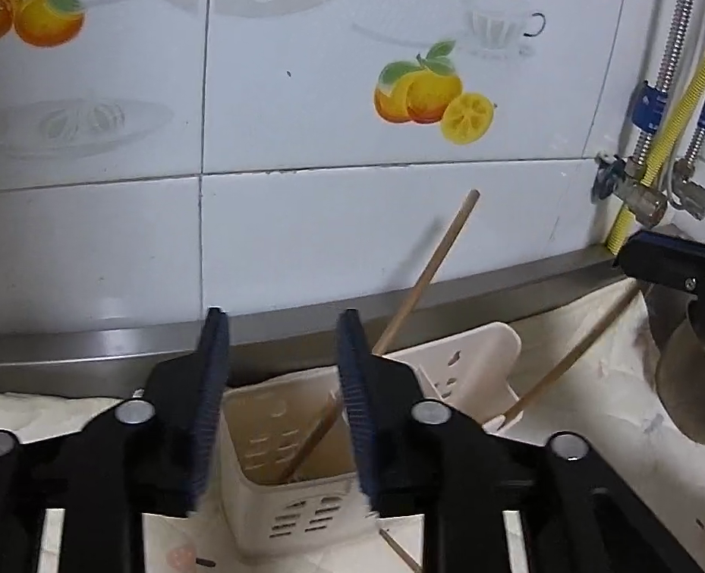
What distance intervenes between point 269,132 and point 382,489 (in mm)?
215

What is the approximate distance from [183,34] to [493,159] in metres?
0.239

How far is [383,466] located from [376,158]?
9.34 inches

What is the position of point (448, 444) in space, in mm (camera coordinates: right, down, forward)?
(17, 27, 76)

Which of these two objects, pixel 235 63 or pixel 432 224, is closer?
pixel 235 63

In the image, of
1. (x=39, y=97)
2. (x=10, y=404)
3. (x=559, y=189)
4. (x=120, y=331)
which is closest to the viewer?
(x=39, y=97)

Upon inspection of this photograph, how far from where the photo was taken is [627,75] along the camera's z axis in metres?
0.345

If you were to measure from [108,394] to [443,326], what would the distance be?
0.870ft

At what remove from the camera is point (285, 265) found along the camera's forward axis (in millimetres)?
311

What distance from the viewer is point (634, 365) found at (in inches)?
19.98

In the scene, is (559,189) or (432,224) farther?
(559,189)

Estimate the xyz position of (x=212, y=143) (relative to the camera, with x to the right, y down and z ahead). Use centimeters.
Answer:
(-7.4, -7.6, 23.3)

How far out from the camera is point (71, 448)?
6.7 centimetres

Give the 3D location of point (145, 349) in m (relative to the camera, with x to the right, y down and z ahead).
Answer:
(-0.131, 0.044, 0.278)

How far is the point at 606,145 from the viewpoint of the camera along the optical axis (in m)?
0.390

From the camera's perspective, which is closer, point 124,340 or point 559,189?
point 124,340

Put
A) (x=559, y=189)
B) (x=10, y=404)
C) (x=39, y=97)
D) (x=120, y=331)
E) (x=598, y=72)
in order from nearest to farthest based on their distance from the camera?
1. (x=39, y=97)
2. (x=10, y=404)
3. (x=120, y=331)
4. (x=598, y=72)
5. (x=559, y=189)

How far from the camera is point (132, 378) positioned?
0.277 m

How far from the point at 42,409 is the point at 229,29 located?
0.826 feet

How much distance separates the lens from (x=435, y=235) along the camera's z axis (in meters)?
0.355

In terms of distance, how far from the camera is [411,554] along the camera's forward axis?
1.022 feet

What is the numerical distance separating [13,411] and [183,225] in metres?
0.167

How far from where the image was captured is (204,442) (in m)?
0.080
